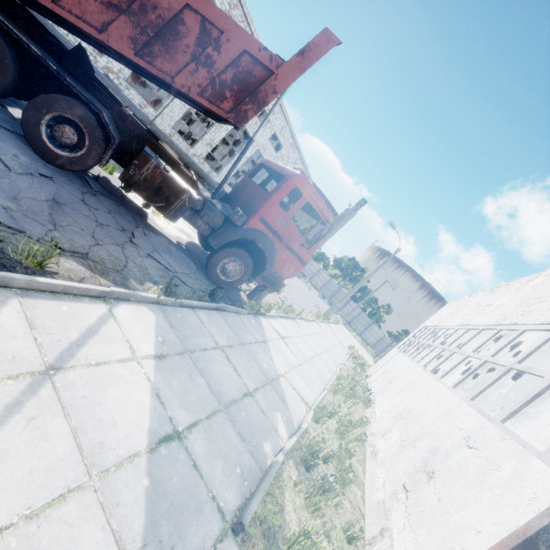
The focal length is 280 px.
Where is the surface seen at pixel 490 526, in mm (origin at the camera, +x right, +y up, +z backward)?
(2336, -2728, -2984)

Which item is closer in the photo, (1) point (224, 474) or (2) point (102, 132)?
(1) point (224, 474)

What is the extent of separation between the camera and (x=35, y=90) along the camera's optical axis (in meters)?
5.06

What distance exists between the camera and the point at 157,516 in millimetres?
2254

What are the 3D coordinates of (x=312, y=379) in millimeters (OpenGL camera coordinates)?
(1142, -3189, -8398)

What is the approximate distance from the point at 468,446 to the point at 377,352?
50.1m

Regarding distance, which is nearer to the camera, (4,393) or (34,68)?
(4,393)

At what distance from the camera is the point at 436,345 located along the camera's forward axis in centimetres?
1183

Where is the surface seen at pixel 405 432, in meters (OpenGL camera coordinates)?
(3.12, -3.78, -6.59)

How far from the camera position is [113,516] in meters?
2.03

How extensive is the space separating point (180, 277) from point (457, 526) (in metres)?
6.02

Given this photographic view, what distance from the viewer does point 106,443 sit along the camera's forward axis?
7.75 feet

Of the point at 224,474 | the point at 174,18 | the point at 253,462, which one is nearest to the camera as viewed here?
the point at 224,474

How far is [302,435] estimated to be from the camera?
5242mm

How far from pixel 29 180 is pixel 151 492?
14.7 ft

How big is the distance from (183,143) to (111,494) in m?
26.2

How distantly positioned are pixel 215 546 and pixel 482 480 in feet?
11.4

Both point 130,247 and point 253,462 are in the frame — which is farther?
point 130,247

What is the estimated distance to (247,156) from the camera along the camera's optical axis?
2972 cm

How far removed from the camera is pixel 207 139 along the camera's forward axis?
82.1ft

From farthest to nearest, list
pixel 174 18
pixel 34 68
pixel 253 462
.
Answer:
pixel 34 68, pixel 174 18, pixel 253 462

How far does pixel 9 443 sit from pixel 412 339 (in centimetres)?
1970

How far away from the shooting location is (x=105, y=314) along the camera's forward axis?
349 cm
